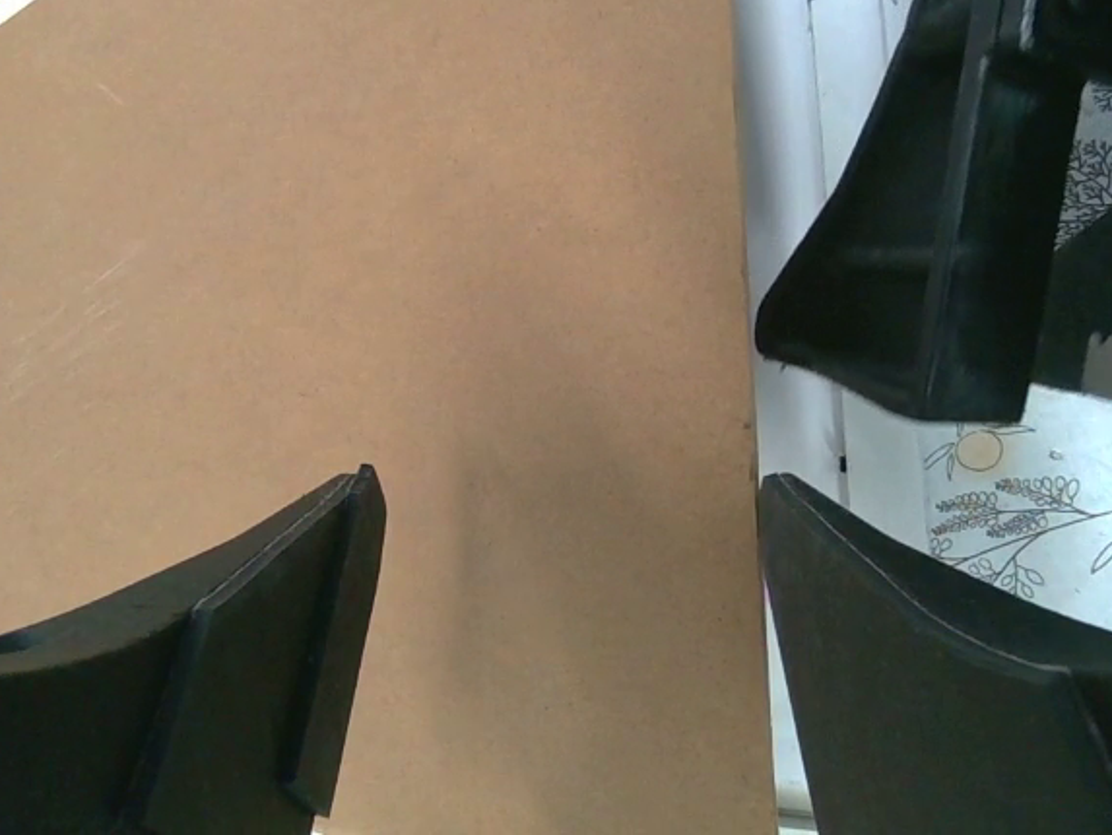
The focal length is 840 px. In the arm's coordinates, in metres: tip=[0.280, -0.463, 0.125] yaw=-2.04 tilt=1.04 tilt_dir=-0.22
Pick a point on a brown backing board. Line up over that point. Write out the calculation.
Brown backing board: pixel (344, 237)
Going straight down, the gripper lands at: (686, 481)
Error right in the image ≈ -0.115 m
Error up in the image ≈ 0.079 m
Image right, in the arm's axes = (cos(yaw), sin(yaw)) = (cos(-2.04), sin(-2.04)) = (-0.452, -0.892)
Image up, in the arm's axes = (-sin(yaw), cos(yaw)) = (0.892, -0.452)
Move = error right × image right + error up × image up = -0.115 × (-0.452, -0.892) + 0.079 × (0.892, -0.452) = (0.122, 0.067) m
Target = tip + move = (0.280, -0.463) + (0.122, 0.067) = (0.402, -0.396) m
Length of the move = √(0.122² + 0.067²) = 0.139 m
Already lined up (within 0.02 m)? 0.139 ≥ 0.02, so no
